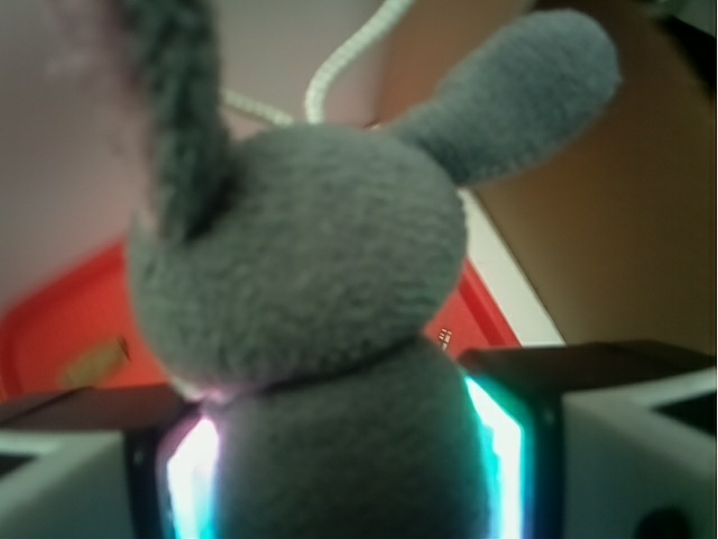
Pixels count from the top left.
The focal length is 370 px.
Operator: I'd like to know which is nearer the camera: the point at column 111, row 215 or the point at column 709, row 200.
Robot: That would be the point at column 709, row 200.
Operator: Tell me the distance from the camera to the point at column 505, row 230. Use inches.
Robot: That's 14.0 inches.
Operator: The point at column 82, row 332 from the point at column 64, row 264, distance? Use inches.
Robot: I get 2.4 inches.
